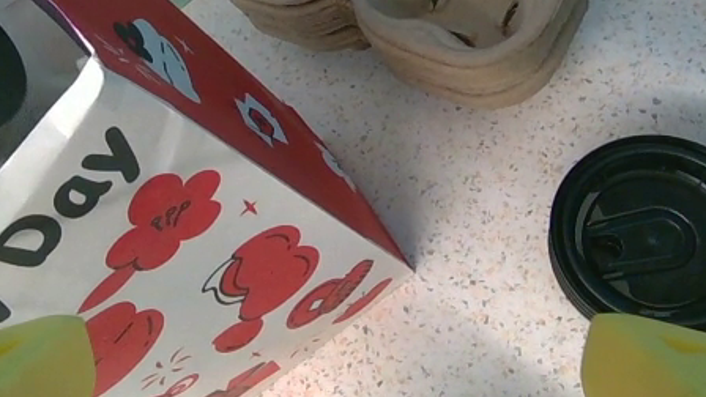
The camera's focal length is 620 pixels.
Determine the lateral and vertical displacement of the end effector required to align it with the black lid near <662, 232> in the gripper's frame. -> 151mm to the right / 99mm down.
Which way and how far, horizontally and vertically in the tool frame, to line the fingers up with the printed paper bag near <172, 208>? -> 47mm to the left / 31mm down.
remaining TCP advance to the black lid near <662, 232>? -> 160mm.
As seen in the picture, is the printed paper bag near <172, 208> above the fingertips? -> Yes.
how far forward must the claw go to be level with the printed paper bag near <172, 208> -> 81mm.
